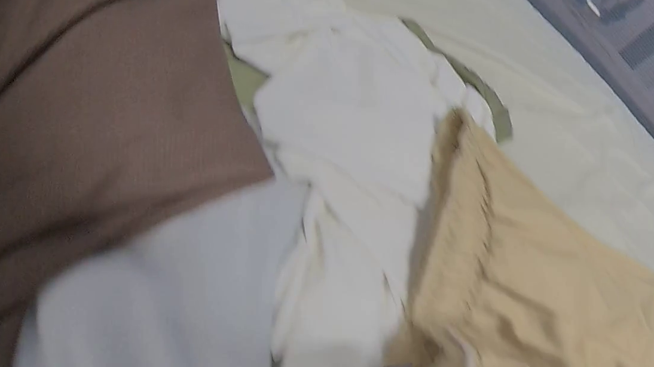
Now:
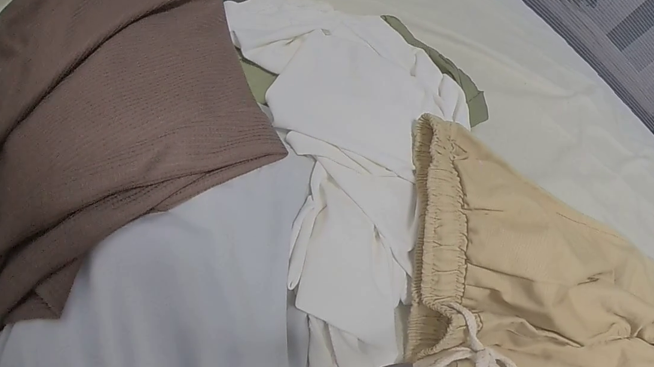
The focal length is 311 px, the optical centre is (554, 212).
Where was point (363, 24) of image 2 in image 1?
[376, 24]
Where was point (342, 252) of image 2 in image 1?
[344, 308]
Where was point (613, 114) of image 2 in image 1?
[627, 136]
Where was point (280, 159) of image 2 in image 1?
[264, 181]
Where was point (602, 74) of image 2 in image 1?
[613, 94]
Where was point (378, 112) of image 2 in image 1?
[391, 126]
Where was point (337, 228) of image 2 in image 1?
[337, 276]
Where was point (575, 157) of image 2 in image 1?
[596, 182]
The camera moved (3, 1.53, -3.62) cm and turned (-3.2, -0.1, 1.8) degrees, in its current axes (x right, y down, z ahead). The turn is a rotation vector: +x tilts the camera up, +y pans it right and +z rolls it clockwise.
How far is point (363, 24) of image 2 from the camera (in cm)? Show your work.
Match in image 1: (376, 24)
Lens distortion: too large to triangulate
Depth by eye ≈ 25.8 cm
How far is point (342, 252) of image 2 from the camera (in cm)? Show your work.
Match in image 1: (344, 308)
Lens distortion: too large to triangulate
Depth by eye ≈ 15.4 cm
